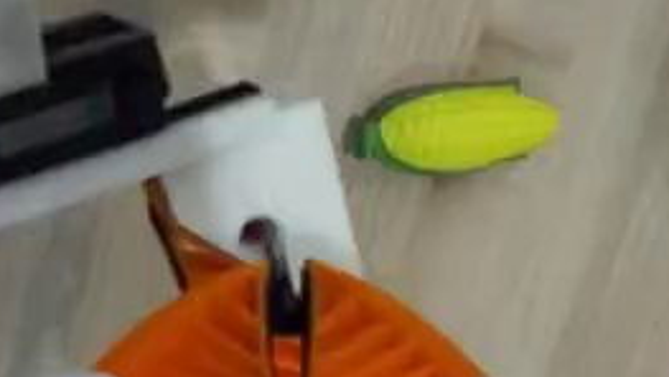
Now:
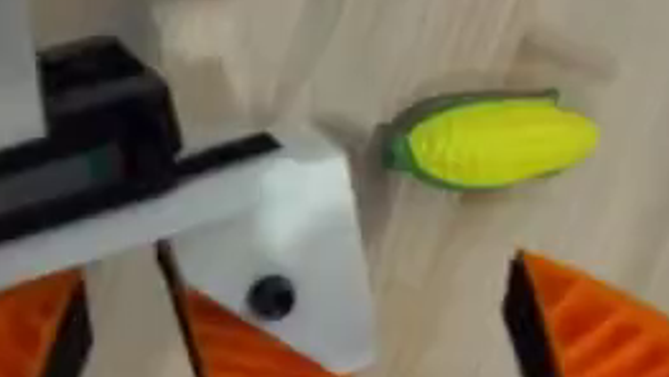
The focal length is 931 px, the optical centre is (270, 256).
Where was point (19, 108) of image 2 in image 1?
[21, 53]
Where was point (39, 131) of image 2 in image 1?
[41, 75]
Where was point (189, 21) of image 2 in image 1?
[169, 24]
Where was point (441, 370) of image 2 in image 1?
hidden
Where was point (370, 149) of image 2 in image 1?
[344, 140]
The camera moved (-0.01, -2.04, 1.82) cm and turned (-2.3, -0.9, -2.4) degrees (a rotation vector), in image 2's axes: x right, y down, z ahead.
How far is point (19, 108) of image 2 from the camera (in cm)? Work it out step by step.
Match in image 1: (21, 53)
Lens distortion: small
Corrected for the turn = (21, 53) rotated by (2.3, 0.9, 2.4) degrees = (44, 4)
Disparity in y = 4 - 108 = -104 px
Pixels from centre = 4 - 256 = -252 px
Depth = (focal length × move down - pixels from centre × move ahead) / disparity = (931 × (-2.04) - (-252) × 1.82) / (-104) = (-1899.24 - (-458.64)) / (-104) = -1440.6 / (-104) = 13.9 cm
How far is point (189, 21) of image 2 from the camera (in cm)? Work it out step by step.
Match in image 1: (169, 24)
Lens distortion: small
Corrected for the turn = (169, 24) rotated by (2.3, 0.9, 2.4) degrees = (193, -20)
Disparity in y = -20 - 21 = -41 px
Pixels from centre = -20 - 256 = -276 px
Depth = (focal length × move down - pixels from centre × move ahead) / disparity = (931 × (-2.04) - (-276) × 1.82) / (-41) = (-1899.24 - (-502.32)) / (-41) = -1396.92 / (-41) = 34.1 cm
